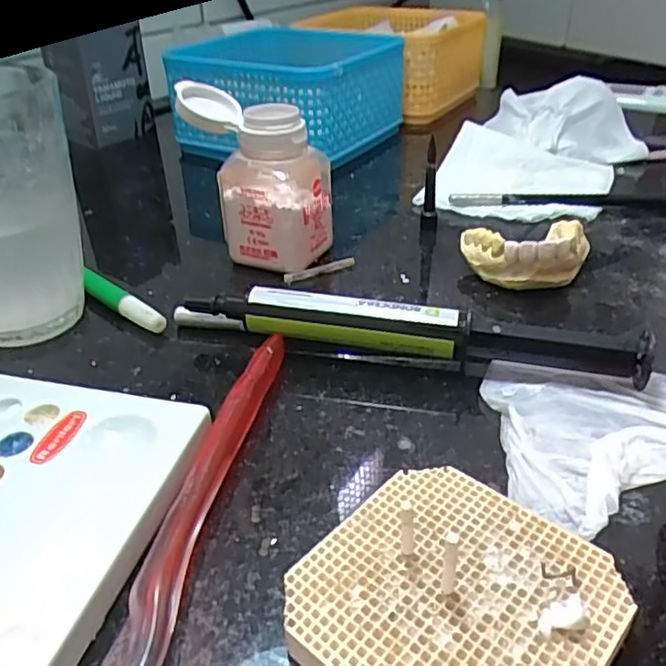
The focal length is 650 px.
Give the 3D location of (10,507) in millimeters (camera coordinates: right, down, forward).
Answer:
(-87, 47, 173)

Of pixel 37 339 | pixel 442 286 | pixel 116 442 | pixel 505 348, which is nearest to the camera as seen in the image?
pixel 116 442

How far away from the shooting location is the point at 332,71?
1.244 ft

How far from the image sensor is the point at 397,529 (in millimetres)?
164

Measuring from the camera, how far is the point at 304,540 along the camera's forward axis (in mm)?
174

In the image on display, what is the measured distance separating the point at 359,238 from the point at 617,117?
22.3 cm

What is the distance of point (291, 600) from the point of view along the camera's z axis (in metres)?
0.148

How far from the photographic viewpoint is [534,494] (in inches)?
7.25

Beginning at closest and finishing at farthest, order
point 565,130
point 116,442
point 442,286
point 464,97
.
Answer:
point 116,442, point 442,286, point 565,130, point 464,97

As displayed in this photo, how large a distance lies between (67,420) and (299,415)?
73 mm

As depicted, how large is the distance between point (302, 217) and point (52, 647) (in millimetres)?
194

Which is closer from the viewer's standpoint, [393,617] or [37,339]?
[393,617]

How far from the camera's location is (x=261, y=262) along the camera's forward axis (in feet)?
0.985

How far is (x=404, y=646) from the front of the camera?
139 millimetres

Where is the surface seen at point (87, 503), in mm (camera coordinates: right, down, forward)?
(-66, 46, 175)

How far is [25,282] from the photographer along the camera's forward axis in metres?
0.242

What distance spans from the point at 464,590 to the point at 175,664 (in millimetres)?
68

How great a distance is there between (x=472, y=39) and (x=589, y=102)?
0.489 feet

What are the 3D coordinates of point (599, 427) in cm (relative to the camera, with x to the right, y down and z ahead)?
(8.6, 3.0, 20.8)

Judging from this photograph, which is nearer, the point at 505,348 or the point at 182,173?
the point at 505,348

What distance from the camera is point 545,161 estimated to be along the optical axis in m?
0.400

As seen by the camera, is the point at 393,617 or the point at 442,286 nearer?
the point at 393,617

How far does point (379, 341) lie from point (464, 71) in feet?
1.318
